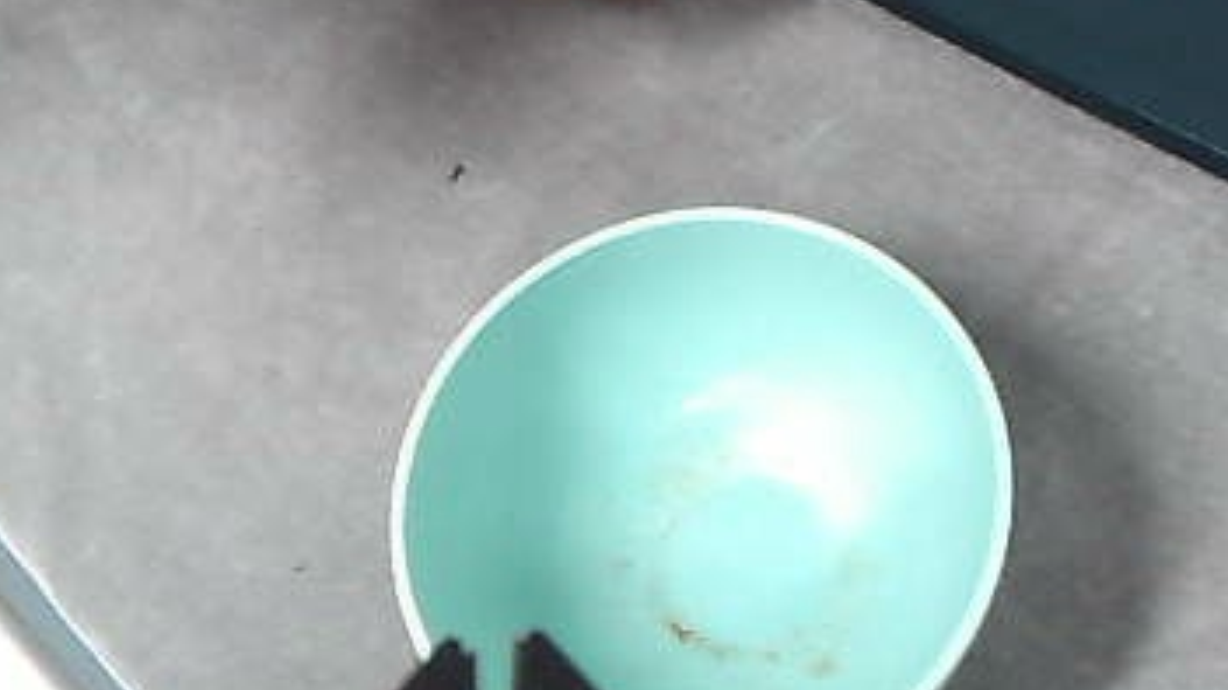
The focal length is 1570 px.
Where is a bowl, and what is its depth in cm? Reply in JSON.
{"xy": [704, 457], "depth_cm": 35.5}
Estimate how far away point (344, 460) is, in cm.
39.3
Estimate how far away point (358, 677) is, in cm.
36.6
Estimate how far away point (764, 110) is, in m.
0.40
